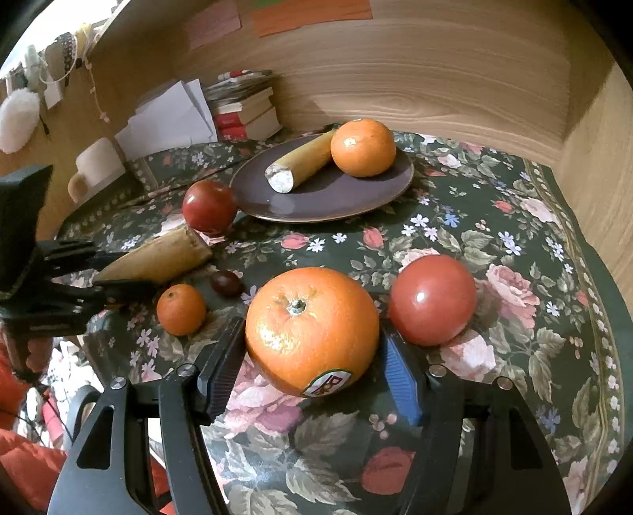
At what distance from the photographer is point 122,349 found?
5.58 inches

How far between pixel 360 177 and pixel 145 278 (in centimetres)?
21.9

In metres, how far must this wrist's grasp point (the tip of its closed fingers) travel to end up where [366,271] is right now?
0.060

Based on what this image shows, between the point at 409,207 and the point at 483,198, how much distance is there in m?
0.089

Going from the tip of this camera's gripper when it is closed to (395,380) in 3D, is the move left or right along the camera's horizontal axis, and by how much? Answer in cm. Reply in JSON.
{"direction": "right", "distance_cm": 3.2}

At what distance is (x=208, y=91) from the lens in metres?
0.309

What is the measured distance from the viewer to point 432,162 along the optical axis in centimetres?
27.2

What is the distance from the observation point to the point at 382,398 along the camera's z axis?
100 millimetres

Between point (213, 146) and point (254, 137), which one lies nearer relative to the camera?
point (213, 146)

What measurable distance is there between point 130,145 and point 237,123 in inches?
10.01

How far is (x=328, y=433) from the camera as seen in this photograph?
0.092 m

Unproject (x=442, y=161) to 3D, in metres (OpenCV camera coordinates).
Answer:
(0.182, -0.138, 0.277)

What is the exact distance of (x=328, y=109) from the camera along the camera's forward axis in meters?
0.365

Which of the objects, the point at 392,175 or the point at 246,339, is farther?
the point at 392,175

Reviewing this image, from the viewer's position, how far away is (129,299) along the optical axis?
0.147 meters

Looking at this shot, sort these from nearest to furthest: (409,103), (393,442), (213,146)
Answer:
(393,442)
(409,103)
(213,146)

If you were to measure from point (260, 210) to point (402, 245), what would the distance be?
127 mm

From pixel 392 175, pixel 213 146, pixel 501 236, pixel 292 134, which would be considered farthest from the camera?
pixel 292 134

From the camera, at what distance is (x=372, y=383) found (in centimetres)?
10.7

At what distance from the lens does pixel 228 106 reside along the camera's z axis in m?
0.330

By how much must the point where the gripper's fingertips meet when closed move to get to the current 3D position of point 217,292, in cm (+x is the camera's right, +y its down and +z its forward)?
(-6.9, -1.5, 4.1)

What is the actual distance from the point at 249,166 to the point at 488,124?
0.357 metres

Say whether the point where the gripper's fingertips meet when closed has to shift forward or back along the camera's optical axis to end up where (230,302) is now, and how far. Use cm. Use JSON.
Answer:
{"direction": "forward", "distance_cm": 3.4}

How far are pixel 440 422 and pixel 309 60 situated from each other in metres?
0.460

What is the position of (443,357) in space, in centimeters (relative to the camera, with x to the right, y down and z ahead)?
(7.0, 5.0, 10.8)

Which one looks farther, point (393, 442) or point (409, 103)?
point (409, 103)

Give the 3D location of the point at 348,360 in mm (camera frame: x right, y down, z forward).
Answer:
(15, 37, 86)
